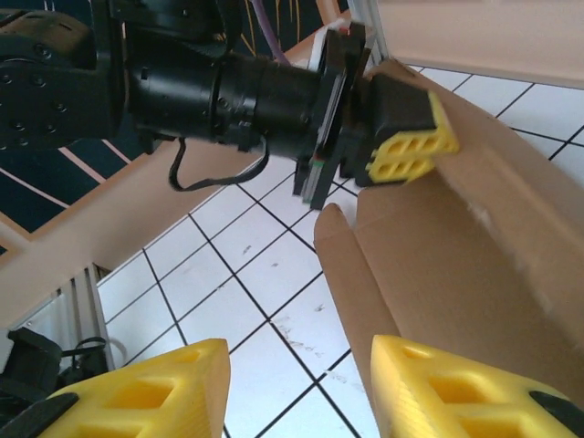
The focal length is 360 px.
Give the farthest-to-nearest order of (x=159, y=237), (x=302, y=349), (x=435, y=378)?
(x=159, y=237), (x=302, y=349), (x=435, y=378)

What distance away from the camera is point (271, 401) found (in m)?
0.359

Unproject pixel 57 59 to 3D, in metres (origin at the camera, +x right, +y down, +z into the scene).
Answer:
(-0.113, -0.078, 0.171)

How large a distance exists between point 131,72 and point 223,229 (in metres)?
0.399

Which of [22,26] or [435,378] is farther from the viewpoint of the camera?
[22,26]

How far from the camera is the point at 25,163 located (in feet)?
1.794

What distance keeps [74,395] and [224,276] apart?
0.449 m

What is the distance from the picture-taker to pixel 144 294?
0.551m

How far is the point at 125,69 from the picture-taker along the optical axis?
191mm

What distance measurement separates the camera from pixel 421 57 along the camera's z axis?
0.700 m

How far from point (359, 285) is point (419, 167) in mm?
182

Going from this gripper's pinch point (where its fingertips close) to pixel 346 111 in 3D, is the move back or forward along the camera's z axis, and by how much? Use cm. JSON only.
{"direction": "forward", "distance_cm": 10.8}

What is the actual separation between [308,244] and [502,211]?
1.006 ft

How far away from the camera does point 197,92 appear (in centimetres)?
19.6

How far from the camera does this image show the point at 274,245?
1.669 ft

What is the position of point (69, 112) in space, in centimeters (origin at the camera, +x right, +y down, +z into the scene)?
(-11.4, -5.7, 18.3)

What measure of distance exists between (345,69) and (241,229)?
40.9cm

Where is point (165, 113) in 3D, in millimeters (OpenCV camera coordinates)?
(-71, -62, 203)

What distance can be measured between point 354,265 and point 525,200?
0.232m

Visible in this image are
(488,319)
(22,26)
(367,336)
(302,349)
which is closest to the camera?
(22,26)

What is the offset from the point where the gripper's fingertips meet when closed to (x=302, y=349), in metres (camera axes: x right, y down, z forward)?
(0.009, 0.100, 0.291)

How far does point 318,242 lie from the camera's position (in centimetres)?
45.0

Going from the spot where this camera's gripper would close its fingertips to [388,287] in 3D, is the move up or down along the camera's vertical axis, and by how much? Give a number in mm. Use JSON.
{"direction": "down", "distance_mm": 32}

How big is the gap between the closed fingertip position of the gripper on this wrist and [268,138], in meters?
0.144

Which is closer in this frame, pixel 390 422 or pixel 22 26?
pixel 390 422

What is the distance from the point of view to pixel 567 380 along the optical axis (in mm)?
261

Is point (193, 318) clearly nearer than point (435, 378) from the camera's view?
No
